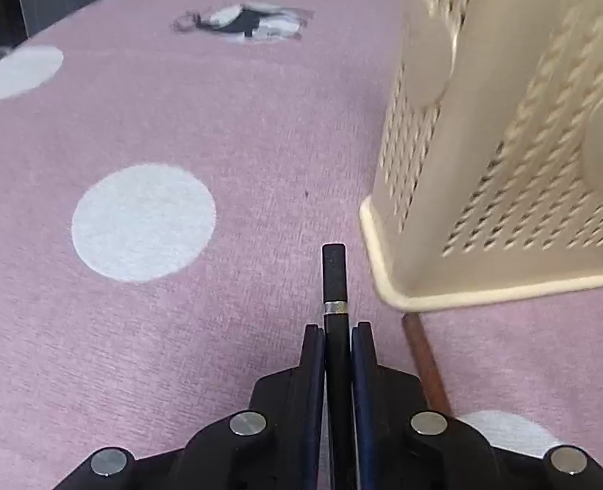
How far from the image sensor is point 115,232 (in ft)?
0.64

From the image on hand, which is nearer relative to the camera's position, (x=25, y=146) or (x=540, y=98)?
(x=540, y=98)

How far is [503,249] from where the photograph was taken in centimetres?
15.4

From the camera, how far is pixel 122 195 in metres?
0.21

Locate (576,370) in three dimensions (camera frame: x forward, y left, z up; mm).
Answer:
(163, -116, -56)

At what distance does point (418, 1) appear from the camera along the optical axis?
4.61 inches

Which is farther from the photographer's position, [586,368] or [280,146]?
[280,146]

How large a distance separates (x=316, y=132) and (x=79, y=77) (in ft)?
0.56

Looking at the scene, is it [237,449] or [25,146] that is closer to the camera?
[237,449]

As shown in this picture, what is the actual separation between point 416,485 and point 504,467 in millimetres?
16

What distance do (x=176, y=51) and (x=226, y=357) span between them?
0.745ft

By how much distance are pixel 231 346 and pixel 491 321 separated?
0.11 meters

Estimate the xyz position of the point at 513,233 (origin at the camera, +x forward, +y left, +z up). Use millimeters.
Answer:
(149, -76, 4)

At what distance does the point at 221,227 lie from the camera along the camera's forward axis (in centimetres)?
20.0

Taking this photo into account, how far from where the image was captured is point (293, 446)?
2.96 inches

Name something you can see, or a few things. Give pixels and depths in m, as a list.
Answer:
- black chopstick (335, 277): 0.135 m
- perforated cream utensil holder (543, 97): 0.094 m

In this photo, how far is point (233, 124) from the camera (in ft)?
0.80

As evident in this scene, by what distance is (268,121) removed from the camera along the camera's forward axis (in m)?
0.25
